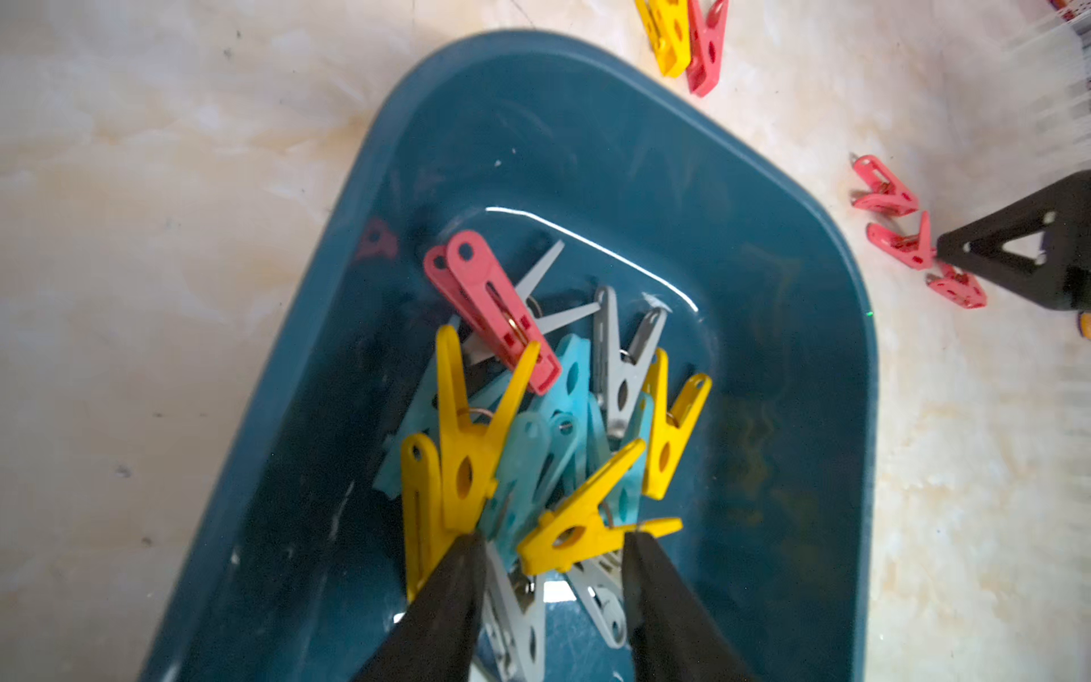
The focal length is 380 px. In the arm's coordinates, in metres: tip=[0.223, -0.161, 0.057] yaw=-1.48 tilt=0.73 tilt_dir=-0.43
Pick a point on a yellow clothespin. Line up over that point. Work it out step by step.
Yellow clothespin: pixel (567, 531)
Where the gripper would land: (521, 526)
Error right in the image ≈ 0.016 m
Error up in the image ≈ -0.002 m
Image right, in the arm's axes = (cos(yaw), sin(yaw)) = (cos(-1.48), sin(-1.48)) = (0.091, -0.996)
Image up, in the arm's axes = (-sin(yaw), cos(yaw)) = (0.996, 0.091)
Move = error right * image right + error up * image up = 0.016 * (0.091, -0.996) + (-0.002) * (0.996, 0.091) = (-0.001, -0.016) m
Goal = tip + move = (0.223, -0.161) + (-0.001, -0.016) = (0.222, -0.177) m
Distance to move = sqrt((-0.001)^2 + (-0.016)^2) = 0.016 m
Already lined up (within 0.02 m)? 0.016 < 0.02, so yes
